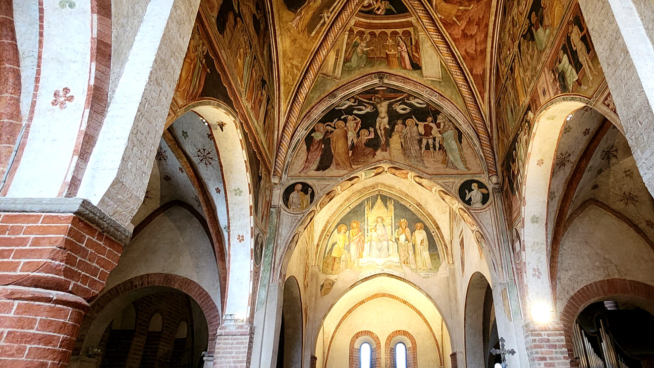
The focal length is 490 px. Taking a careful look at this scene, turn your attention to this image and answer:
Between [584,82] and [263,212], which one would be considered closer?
[584,82]

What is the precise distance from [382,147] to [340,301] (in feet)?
27.9

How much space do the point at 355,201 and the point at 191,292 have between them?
560cm

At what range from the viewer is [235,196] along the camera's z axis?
8294mm

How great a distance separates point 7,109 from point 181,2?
147 cm

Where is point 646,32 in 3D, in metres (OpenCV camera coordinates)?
(2.40, -1.13, 3.30)

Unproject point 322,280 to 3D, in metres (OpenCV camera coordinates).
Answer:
(-0.04, 2.75, 14.50)

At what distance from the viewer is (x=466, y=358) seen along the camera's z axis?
13.0 metres

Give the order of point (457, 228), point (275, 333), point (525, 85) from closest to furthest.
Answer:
point (525, 85) < point (275, 333) < point (457, 228)

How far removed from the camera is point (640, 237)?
29.6 ft

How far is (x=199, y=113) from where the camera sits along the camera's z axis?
7.15 meters

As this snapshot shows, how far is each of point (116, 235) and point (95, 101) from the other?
2.87ft

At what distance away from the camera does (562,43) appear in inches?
226

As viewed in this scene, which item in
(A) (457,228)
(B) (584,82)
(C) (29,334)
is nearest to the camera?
(C) (29,334)

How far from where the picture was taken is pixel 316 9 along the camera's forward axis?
8.74 m

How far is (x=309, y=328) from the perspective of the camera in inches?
557

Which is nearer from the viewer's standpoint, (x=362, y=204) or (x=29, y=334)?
(x=29, y=334)

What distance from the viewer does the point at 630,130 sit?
10.8 feet

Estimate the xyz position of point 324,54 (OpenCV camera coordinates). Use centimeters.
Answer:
(-1, -253, 935)

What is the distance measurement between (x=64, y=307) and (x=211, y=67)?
13.6 feet

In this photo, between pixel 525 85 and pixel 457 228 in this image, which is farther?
pixel 457 228

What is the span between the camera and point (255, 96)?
27.2 ft

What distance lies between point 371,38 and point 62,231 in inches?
300
